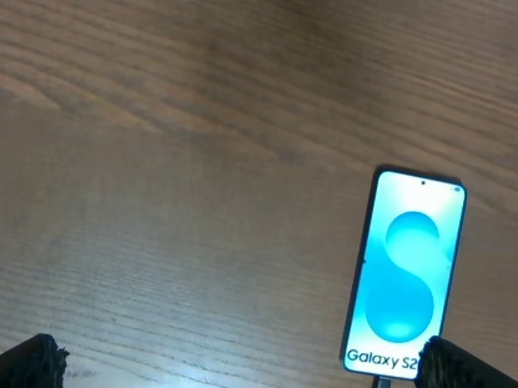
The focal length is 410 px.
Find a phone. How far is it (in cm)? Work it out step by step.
Pixel: (417, 198)
Opposite edges: (385, 376), (422, 172)
Apparent span = sqrt((422 - 385)**2 + (376 - 172)**2) = 207 px
Actual span ~ 15.9 cm
Distance from the camera = focal length * actual span / apparent span = 410 * 15.9 / 207 = 31.5 cm
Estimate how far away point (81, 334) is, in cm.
29.1
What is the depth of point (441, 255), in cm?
31.0
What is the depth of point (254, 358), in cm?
30.5
